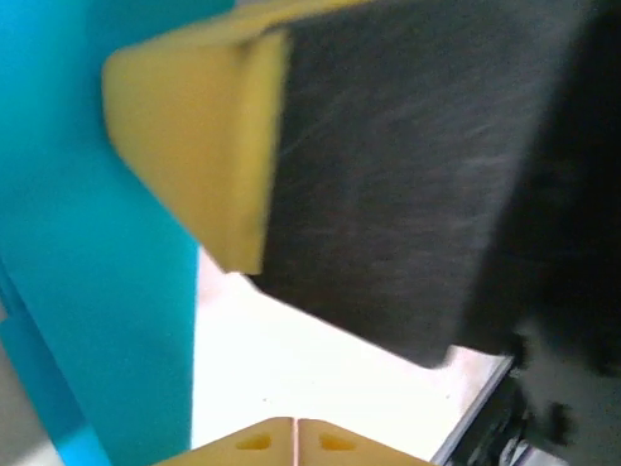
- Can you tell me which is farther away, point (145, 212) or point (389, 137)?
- Point (145, 212).
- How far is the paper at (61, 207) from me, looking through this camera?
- 8.3 centimeters.
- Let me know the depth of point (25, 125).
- 7.6 centimeters.
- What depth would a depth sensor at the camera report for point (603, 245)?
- 7.2 centimeters.
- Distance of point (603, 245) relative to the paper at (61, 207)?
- 8.6 centimeters.
